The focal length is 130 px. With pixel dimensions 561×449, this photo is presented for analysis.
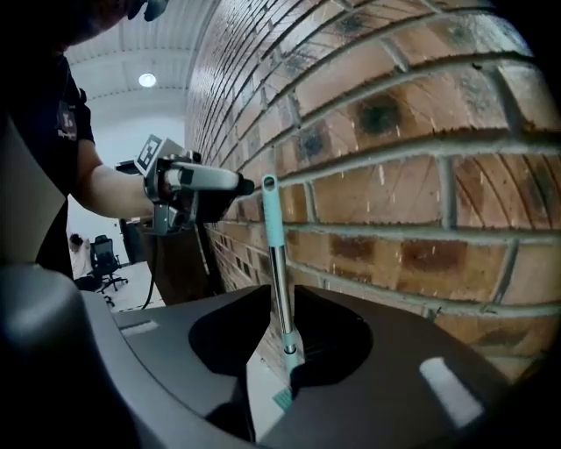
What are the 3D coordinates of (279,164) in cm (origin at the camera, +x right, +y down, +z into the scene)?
(-0.4, -8.0, 17.4)

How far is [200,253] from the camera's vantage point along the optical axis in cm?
85.8

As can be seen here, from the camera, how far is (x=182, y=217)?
0.184m

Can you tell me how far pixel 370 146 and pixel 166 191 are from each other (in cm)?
24.9

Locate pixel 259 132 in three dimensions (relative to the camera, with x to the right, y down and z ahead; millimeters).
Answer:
(-37, -148, 193)

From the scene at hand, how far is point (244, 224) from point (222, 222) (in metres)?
0.239

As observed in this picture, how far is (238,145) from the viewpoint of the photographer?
262mm

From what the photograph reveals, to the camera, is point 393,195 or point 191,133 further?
point 191,133

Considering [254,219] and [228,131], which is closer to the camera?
[254,219]

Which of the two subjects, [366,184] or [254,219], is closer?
[366,184]

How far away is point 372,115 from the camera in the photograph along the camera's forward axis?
0.076m

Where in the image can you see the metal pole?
(279, 273)

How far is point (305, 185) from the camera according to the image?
14.8 cm

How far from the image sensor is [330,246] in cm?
13.7

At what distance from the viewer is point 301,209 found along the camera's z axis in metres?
0.160

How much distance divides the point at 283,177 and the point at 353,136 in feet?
0.328

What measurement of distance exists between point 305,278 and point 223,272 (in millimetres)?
752

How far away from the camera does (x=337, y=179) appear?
0.116 meters
